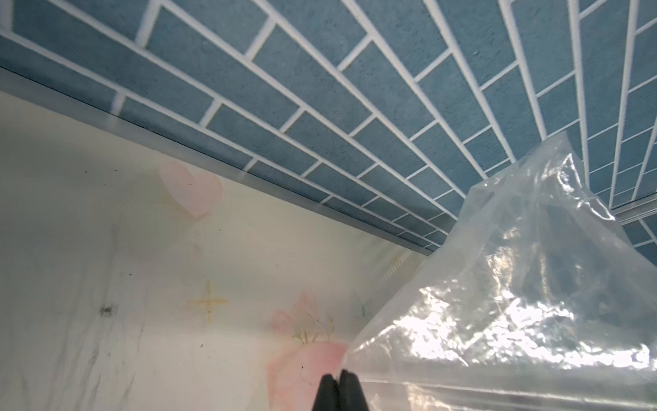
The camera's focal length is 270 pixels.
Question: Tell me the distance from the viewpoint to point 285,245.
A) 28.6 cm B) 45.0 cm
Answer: A

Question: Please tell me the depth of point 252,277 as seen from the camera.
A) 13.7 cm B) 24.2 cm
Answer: B

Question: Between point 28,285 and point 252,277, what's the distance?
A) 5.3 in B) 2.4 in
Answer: A

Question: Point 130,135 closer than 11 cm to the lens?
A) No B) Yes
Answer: A

